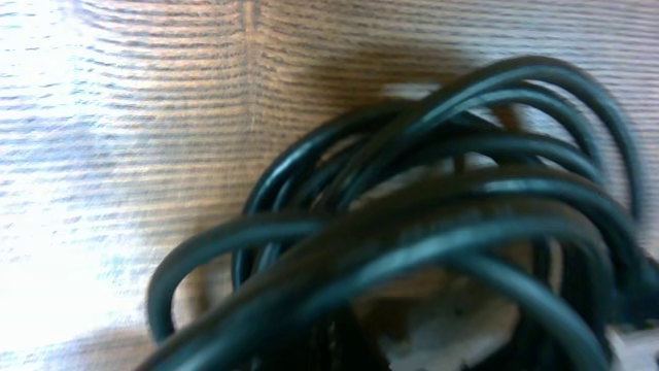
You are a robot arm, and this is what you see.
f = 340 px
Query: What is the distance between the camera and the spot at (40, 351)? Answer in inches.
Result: roughly 3.6 inches
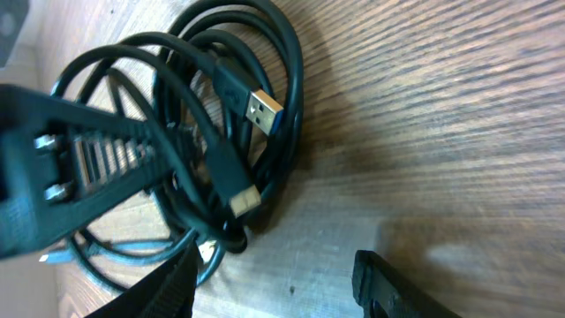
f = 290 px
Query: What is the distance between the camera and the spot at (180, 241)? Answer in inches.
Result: roughly 5.7 inches
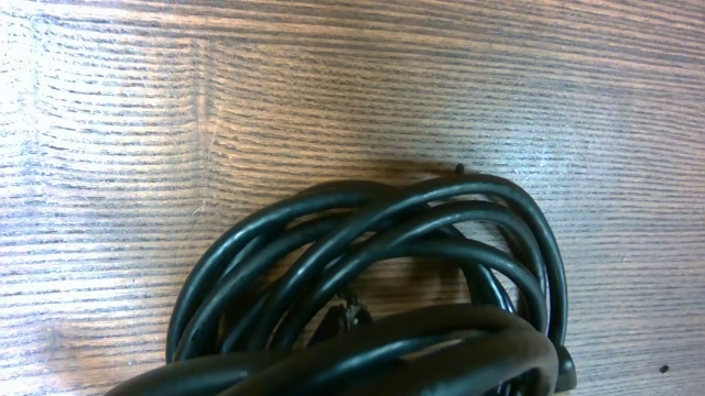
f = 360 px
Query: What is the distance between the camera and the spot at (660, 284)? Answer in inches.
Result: roughly 5.8 inches
